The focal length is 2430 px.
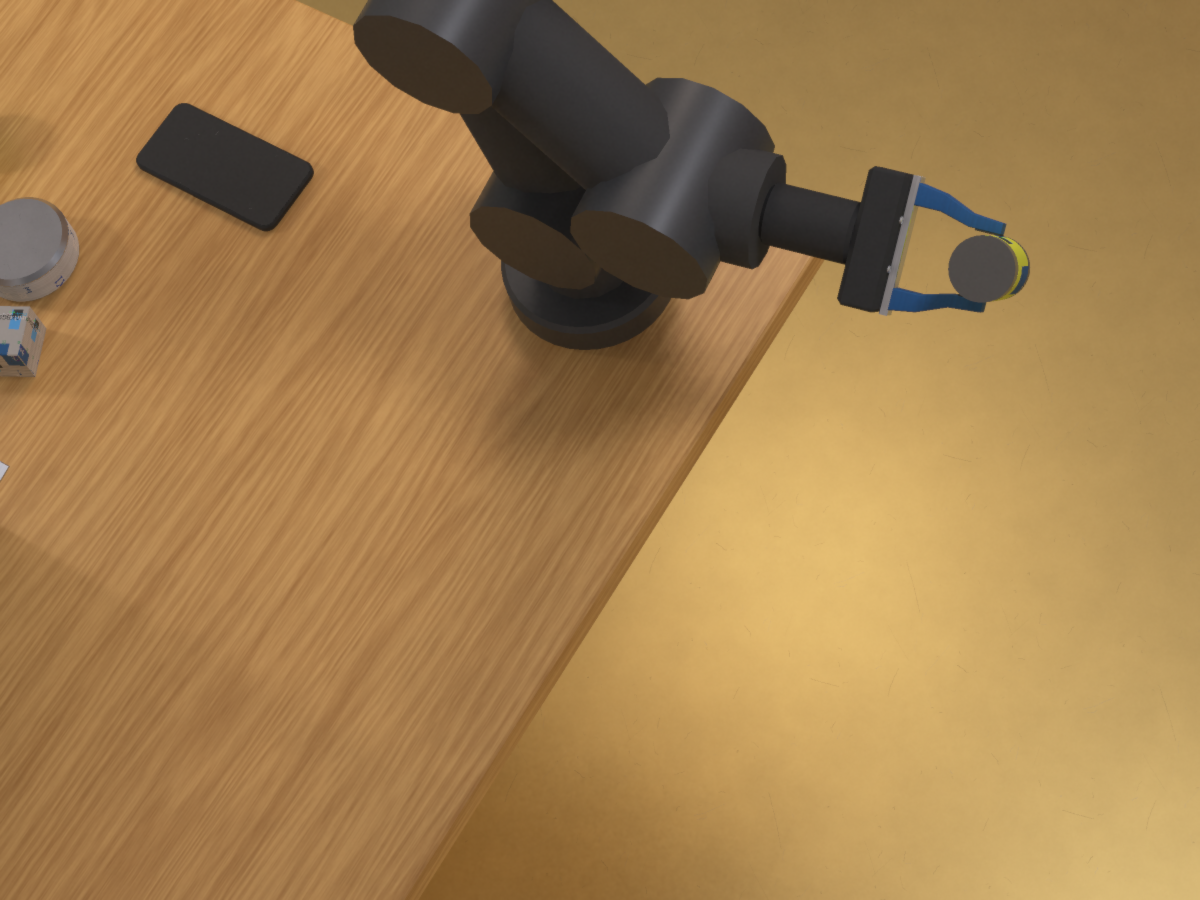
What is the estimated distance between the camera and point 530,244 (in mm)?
1803

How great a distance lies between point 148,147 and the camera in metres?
2.059

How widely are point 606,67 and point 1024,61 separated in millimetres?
1350

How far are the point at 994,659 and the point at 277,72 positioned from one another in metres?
1.009

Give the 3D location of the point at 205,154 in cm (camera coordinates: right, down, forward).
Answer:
(-33.2, -24.9, 204.7)

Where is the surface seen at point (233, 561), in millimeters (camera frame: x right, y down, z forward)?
(-285, 87, 1887)

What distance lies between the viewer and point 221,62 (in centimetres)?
209.6

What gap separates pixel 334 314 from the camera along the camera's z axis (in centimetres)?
197.0

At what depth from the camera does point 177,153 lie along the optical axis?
2.051m

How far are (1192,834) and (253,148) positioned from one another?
1.176 meters

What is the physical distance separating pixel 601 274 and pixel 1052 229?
1.050m

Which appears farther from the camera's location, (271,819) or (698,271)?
(271,819)

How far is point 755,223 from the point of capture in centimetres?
165.7

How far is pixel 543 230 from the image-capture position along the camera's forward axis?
5.809 feet

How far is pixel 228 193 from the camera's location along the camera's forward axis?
2026 millimetres

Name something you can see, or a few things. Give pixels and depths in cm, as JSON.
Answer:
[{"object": "bottle", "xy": [988, 268], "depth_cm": 158.5}]

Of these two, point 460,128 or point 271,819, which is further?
point 460,128
